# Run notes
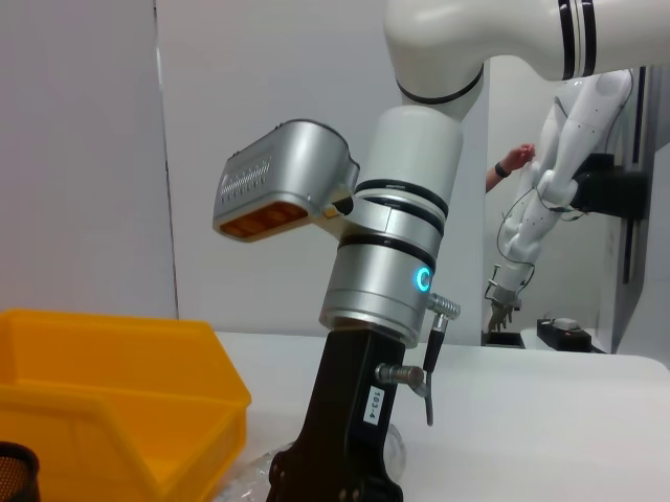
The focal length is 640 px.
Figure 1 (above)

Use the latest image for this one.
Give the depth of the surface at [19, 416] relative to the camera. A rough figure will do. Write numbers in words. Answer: Forty centimetres
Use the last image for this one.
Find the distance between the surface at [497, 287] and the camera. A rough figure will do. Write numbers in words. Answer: Two hundred one centimetres
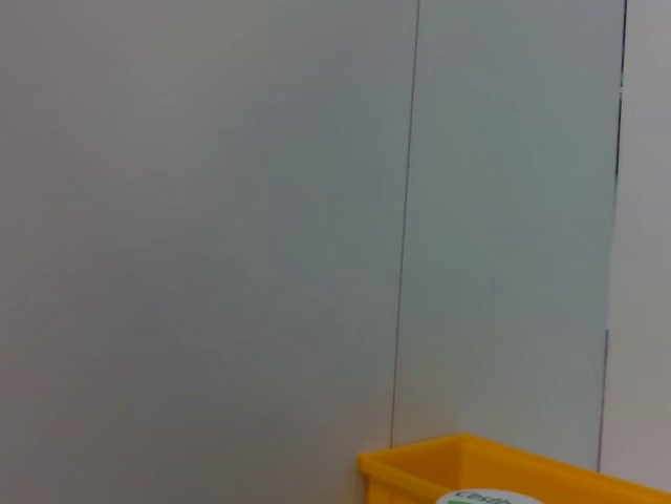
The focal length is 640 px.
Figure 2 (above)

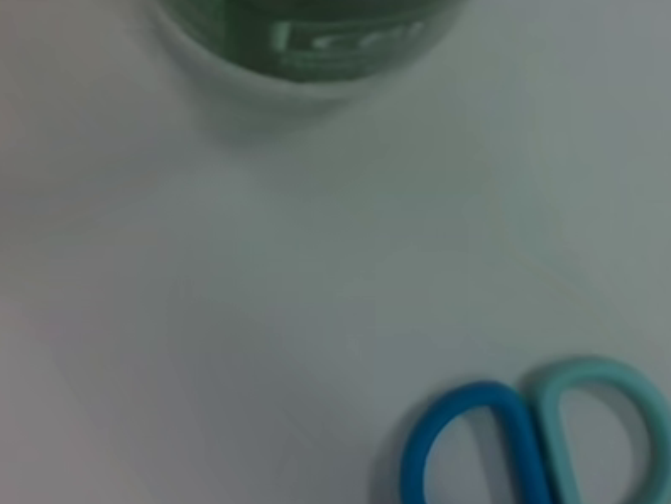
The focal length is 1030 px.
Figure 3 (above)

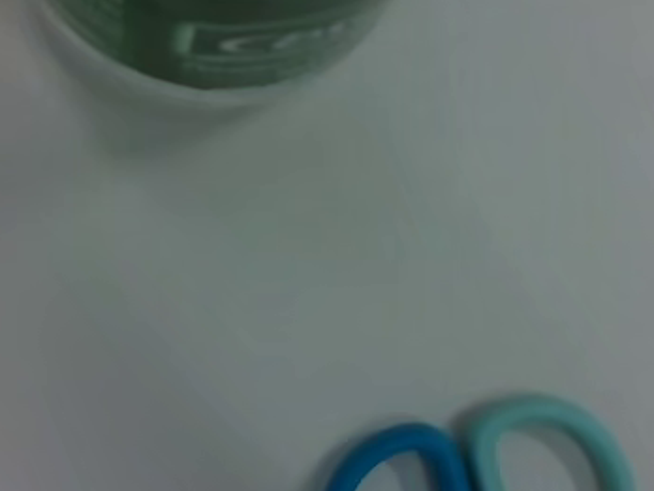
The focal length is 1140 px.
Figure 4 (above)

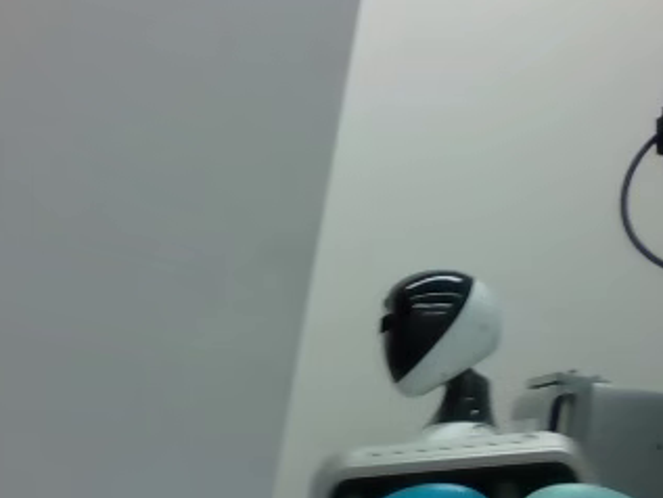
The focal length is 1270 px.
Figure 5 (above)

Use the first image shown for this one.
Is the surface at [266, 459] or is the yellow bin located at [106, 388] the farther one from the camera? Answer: The yellow bin located at [106, 388]
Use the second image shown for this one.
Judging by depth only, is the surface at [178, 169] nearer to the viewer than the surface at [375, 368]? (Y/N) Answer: Y
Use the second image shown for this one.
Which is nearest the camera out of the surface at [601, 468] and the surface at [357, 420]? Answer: The surface at [357, 420]
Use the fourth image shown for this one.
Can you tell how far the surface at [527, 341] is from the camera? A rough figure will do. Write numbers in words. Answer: Twenty centimetres
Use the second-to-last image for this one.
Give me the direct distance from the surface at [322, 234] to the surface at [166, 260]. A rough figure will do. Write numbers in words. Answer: Three centimetres
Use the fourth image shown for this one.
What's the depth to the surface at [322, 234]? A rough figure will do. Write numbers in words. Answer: Nineteen centimetres
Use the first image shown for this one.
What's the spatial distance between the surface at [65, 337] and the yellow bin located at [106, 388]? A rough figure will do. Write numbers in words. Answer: Five centimetres
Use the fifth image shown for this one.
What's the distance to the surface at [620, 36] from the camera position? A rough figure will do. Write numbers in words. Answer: Two hundred sixty-six centimetres
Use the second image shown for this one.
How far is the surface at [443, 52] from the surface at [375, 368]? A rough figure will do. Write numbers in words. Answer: Twenty-eight centimetres
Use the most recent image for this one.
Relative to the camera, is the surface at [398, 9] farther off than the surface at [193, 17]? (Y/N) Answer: Y
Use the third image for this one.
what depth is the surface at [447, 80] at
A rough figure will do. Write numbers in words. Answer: Nineteen centimetres
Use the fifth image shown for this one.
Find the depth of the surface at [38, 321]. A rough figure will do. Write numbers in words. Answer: Seventy-three centimetres
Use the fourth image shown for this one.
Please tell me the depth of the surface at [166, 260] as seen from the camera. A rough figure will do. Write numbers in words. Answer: Nineteen centimetres
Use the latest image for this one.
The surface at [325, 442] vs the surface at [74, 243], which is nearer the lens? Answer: The surface at [74, 243]
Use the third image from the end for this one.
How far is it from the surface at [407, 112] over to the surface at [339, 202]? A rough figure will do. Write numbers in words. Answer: Two centimetres
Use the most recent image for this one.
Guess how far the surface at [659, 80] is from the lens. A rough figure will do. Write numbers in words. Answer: Two hundred sixty-five centimetres
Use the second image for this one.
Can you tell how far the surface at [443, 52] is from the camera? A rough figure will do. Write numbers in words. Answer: Fifty-six centimetres
